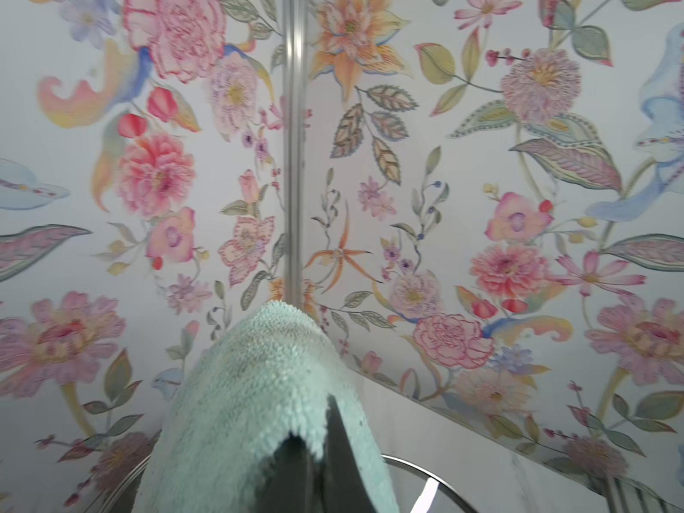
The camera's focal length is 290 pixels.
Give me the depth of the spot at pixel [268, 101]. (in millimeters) Roughly 590 millimeters.
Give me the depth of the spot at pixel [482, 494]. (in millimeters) Roughly 540 millimeters.
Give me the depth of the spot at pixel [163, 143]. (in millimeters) Roughly 420 millimeters.
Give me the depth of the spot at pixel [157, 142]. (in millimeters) Roughly 412 millimeters.
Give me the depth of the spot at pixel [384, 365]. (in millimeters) Roughly 772 millimeters.
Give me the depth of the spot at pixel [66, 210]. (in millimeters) Roughly 333 millimeters.
